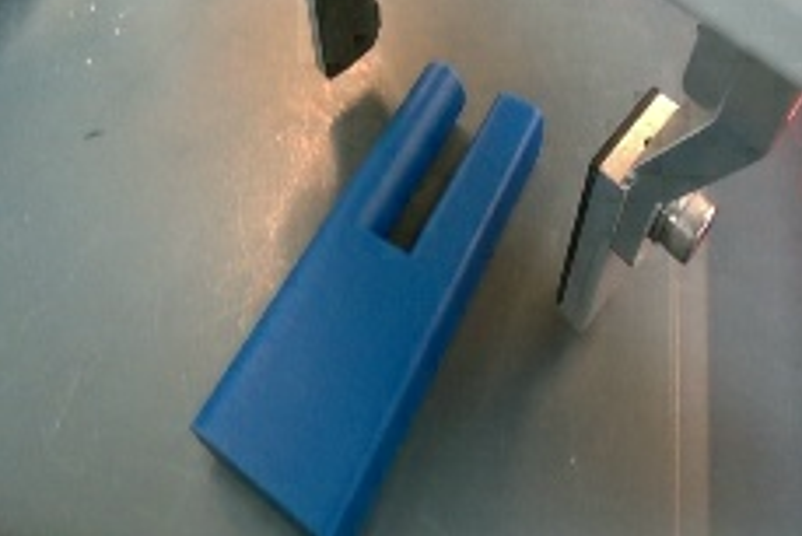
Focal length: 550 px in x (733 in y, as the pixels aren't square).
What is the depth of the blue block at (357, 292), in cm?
12.4
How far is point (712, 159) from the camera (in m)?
0.096
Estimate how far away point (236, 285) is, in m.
0.145
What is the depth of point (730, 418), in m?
0.125
